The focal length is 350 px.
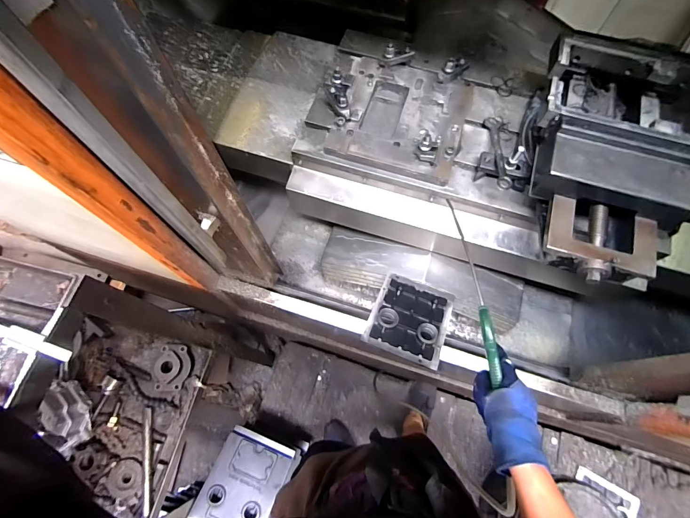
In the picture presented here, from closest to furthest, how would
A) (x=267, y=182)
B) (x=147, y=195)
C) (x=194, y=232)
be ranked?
(x=147, y=195), (x=194, y=232), (x=267, y=182)

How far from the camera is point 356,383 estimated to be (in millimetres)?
1315

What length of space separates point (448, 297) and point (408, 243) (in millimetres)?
213

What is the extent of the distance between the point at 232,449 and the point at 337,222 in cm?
76.4

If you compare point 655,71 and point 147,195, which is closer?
point 147,195

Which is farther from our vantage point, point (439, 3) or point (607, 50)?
point (439, 3)

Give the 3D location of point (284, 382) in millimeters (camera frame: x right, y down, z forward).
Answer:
(-234, 479, 1328)

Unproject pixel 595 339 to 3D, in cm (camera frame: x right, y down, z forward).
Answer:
(81.8, 26.6, 111.2)

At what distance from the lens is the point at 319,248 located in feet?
4.134

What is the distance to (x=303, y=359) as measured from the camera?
4.458 feet

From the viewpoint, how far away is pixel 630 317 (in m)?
1.158

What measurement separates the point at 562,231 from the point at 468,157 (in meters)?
0.316

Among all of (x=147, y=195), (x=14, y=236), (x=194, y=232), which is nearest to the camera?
(x=147, y=195)

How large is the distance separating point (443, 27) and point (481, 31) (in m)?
0.155

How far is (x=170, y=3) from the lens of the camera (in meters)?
1.338

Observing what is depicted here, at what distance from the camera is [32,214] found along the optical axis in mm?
938

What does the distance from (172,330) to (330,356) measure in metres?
0.765

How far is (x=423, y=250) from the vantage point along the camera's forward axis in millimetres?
1064

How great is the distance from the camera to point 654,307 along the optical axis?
1.162m

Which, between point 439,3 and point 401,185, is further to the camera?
point 439,3

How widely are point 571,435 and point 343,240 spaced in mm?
1068

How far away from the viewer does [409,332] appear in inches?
35.55

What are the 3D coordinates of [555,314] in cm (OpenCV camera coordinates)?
(70.4, 18.8, 114.2)
